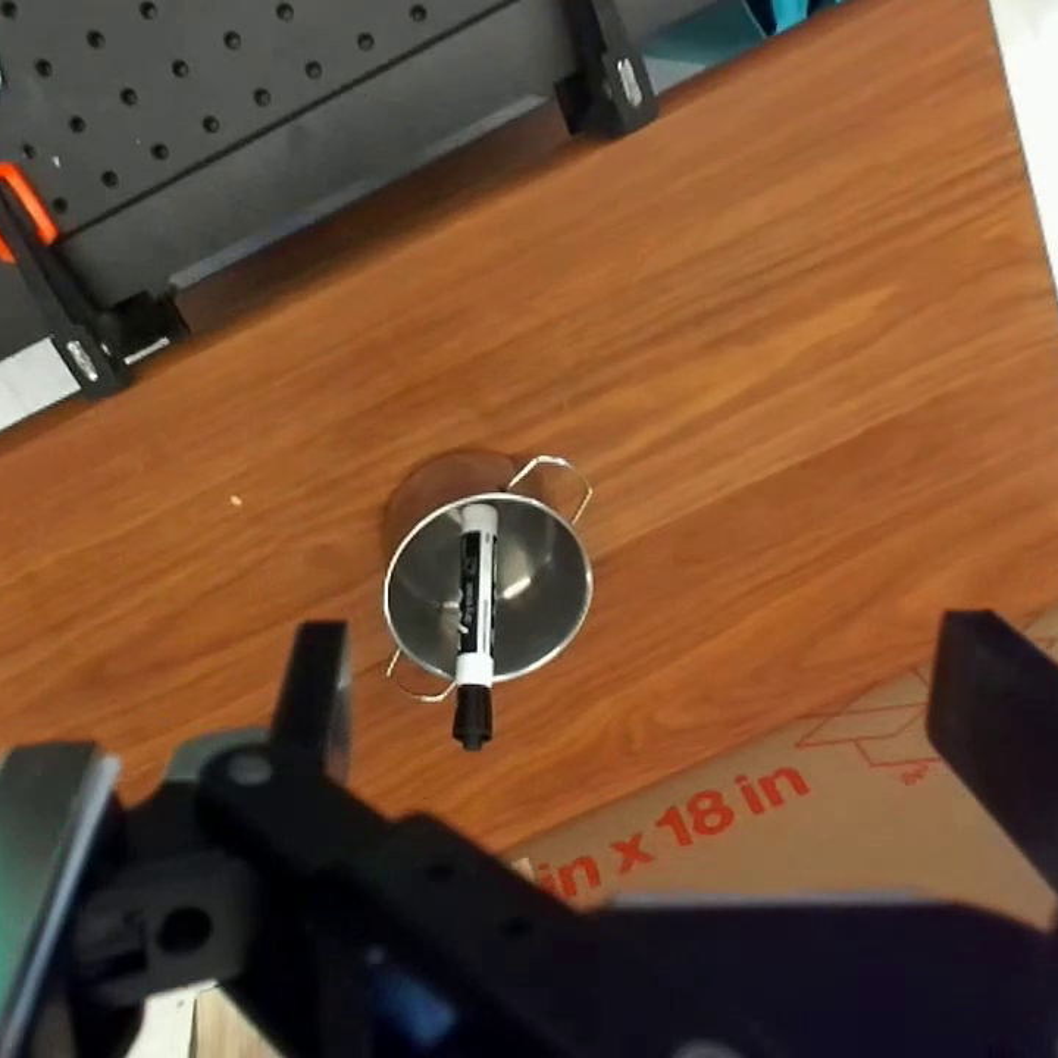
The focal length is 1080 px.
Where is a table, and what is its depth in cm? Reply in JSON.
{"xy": [811, 324], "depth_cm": 52.7}
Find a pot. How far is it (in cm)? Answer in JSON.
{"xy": [556, 595], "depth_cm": 52.3}
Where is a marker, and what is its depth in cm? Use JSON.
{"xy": [473, 623], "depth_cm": 50.2}
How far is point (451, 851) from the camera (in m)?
0.095
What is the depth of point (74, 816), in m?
0.103
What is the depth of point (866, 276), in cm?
52.0
